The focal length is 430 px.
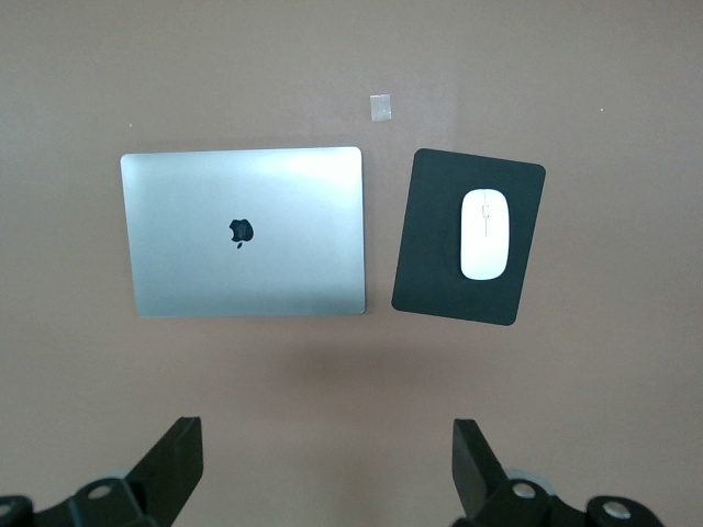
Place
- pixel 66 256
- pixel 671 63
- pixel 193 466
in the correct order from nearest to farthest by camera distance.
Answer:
1. pixel 193 466
2. pixel 671 63
3. pixel 66 256

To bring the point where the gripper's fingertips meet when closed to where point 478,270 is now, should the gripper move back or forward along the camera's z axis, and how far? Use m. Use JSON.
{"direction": "forward", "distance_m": 0.361}

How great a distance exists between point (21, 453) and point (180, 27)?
63.2cm

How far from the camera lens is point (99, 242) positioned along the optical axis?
0.558 metres

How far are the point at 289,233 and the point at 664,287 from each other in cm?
48.1

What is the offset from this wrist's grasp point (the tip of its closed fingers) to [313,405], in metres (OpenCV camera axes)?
(-0.046, 0.126, 0.418)

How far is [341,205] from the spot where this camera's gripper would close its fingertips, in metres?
0.388

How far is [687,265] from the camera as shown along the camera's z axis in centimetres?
53.2

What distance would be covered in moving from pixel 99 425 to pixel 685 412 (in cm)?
80.7

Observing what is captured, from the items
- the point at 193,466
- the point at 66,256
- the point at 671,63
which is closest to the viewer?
the point at 193,466

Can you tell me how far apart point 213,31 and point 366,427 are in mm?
544

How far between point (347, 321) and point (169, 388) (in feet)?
0.875

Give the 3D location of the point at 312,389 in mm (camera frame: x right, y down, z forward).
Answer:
(-58, 165, 579)

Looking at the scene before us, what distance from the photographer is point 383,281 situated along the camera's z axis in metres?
0.551

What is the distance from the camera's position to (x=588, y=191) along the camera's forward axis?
0.522 metres

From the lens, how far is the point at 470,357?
563mm

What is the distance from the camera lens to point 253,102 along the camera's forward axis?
0.521 meters

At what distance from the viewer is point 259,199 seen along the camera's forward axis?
1.735 feet

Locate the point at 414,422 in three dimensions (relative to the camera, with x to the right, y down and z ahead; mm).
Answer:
(82, 210, 581)

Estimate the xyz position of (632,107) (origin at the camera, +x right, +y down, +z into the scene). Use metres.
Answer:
(0.331, -0.193, 0.504)

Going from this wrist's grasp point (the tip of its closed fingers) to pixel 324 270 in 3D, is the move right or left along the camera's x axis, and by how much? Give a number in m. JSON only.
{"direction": "left", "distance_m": 0.028}

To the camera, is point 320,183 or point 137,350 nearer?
point 320,183

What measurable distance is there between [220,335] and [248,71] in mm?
338

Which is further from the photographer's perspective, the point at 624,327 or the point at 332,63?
the point at 624,327

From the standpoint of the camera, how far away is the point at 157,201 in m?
0.535

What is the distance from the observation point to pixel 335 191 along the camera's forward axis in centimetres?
52.4
